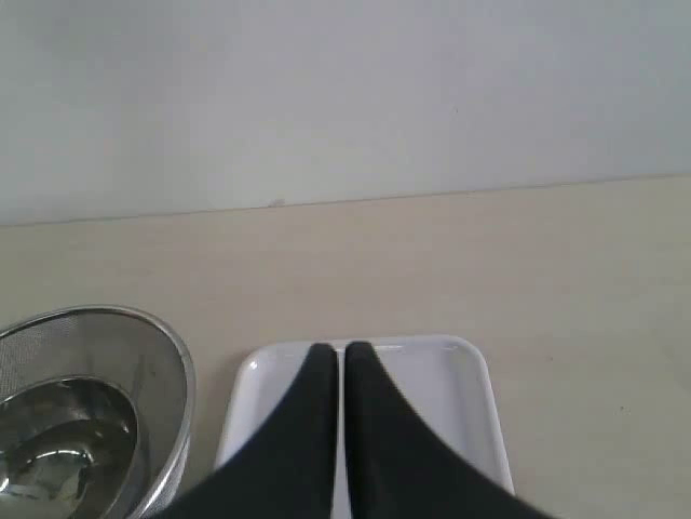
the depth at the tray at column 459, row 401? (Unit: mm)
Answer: The tray at column 459, row 401 sits about 404 mm away.
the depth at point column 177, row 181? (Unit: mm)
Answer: Point column 177, row 181 sits about 628 mm away.
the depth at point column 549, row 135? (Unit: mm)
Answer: Point column 549, row 135 sits about 560 mm away.
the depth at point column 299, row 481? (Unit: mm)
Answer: Point column 299, row 481 sits about 66 mm away.
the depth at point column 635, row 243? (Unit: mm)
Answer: Point column 635, row 243 sits about 513 mm away.
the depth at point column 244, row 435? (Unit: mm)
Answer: Point column 244, row 435 sits about 409 mm away.
